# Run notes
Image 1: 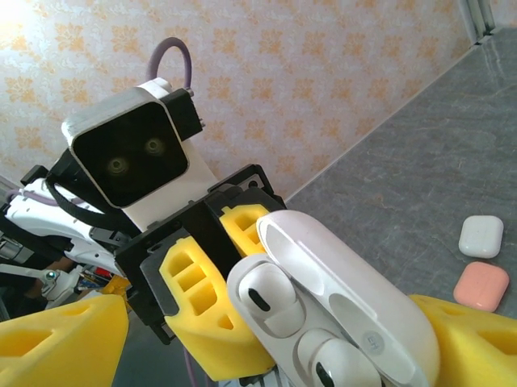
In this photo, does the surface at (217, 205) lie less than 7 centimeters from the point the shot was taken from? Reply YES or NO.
NO.
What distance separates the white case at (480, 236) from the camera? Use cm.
Close to 39.7 centimeters.
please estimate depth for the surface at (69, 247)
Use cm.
Looks like 44.4 centimeters.
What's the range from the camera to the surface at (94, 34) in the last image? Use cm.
It's about 57.4 centimeters away.
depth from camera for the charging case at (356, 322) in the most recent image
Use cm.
The depth is 7.7 centimeters.
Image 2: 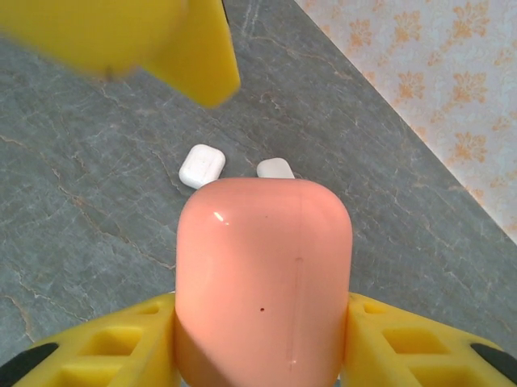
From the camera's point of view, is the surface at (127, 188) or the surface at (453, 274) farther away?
The surface at (453, 274), it's more distant.
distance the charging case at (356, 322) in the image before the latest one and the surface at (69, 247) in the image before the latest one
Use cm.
About 47.4 centimeters, straight-line.
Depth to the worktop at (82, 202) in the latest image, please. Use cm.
I'd say 33.1 centimeters.
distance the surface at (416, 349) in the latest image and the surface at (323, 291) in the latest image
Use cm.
It comes to 2.4 centimeters.
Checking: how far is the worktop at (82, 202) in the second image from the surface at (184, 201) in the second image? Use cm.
The distance is about 10.6 centimeters.
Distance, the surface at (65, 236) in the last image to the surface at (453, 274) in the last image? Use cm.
About 47.3 centimeters apart.
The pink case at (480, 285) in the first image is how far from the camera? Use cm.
About 36.3 centimeters.
